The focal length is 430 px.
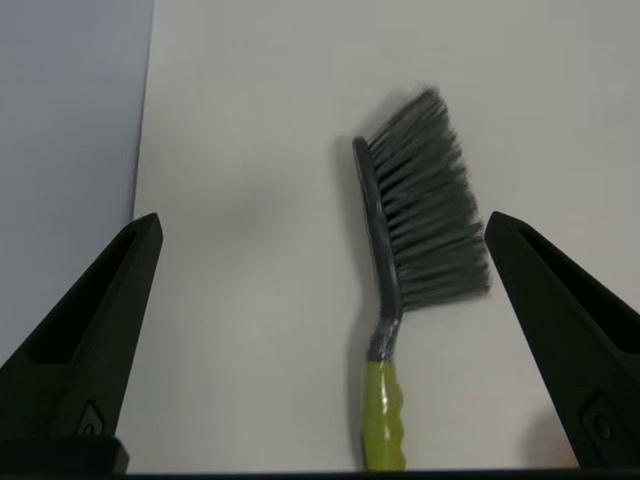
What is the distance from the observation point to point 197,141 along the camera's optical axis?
0.373 meters

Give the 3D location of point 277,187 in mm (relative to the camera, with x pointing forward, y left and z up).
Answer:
(356, 35, 44)

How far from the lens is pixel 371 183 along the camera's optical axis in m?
0.311

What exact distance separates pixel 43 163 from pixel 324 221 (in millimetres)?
258

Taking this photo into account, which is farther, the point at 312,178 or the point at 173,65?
the point at 173,65

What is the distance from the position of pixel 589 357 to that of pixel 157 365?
1.084ft

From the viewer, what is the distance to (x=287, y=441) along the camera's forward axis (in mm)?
321

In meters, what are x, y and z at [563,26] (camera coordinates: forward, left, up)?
(0.345, -0.189, 0.167)

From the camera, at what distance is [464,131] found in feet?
1.123

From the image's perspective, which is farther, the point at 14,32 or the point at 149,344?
the point at 14,32

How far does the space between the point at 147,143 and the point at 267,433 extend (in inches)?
10.52

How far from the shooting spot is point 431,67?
1.163 feet

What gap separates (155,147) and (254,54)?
0.120 meters

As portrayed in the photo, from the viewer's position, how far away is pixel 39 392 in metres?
0.065

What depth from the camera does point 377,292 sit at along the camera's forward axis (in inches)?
13.02

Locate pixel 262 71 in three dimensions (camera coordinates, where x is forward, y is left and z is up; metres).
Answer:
(0.375, 0.051, 0.148)

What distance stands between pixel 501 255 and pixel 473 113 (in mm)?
260

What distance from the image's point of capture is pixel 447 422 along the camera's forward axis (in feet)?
1.014

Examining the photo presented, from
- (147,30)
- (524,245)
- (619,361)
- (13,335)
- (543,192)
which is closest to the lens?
(619,361)

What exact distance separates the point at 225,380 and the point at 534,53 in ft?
1.161

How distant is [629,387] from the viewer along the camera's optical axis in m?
0.072

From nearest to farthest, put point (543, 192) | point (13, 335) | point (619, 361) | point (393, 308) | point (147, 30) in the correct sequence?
1. point (619, 361)
2. point (393, 308)
3. point (543, 192)
4. point (13, 335)
5. point (147, 30)

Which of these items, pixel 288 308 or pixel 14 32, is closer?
pixel 288 308
